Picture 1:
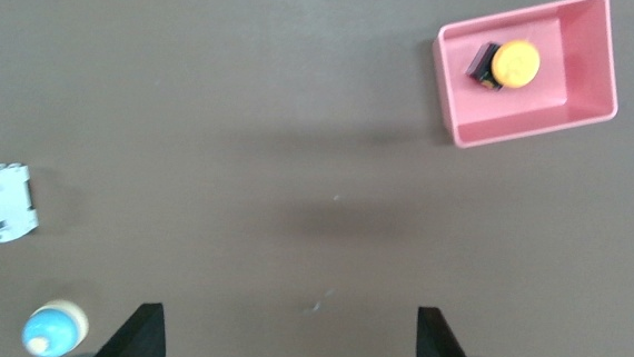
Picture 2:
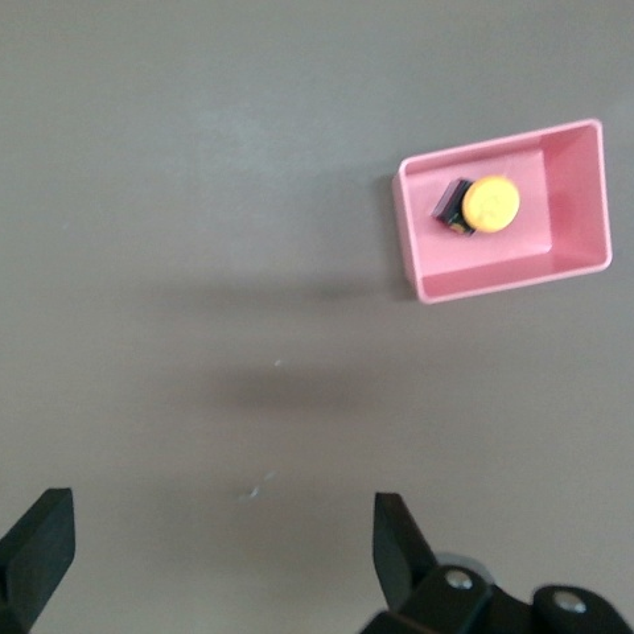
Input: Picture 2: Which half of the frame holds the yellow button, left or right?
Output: Right.
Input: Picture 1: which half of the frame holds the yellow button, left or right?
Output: Right.
